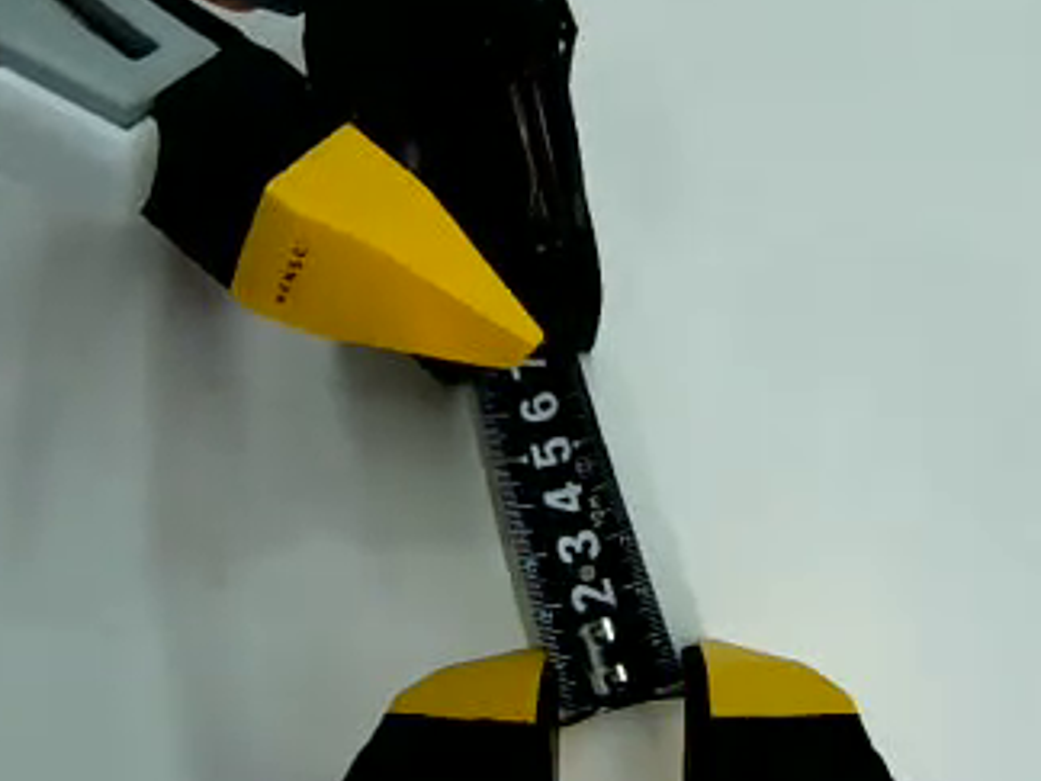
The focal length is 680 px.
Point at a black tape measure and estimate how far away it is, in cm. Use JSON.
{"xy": [573, 551], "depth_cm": 11.7}
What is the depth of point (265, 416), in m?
0.153
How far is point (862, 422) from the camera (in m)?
0.148
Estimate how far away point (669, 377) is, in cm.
15.5
